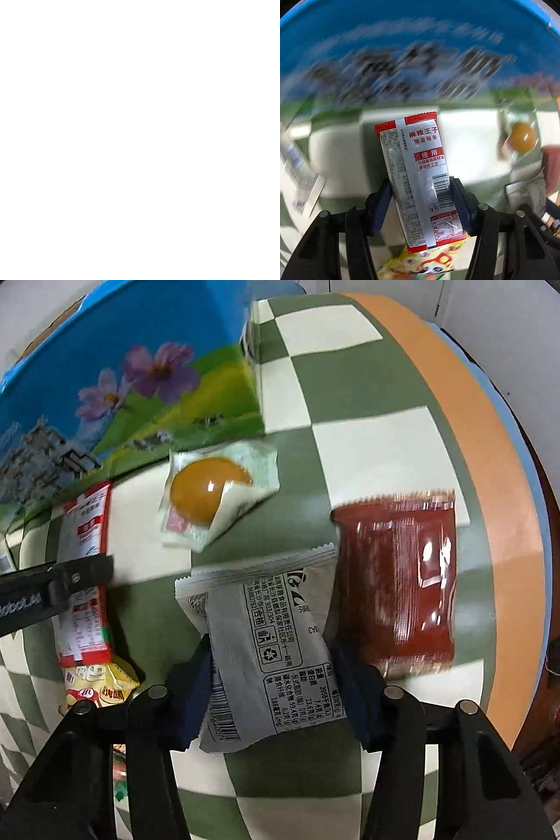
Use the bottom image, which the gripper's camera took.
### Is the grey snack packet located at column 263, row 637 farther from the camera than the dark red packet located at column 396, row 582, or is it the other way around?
dark red packet

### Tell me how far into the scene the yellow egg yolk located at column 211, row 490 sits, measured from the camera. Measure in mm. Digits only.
129

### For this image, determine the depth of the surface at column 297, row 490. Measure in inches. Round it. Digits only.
5

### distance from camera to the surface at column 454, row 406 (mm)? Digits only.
118

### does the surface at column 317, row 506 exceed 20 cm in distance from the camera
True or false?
False

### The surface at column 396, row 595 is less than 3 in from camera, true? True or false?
False

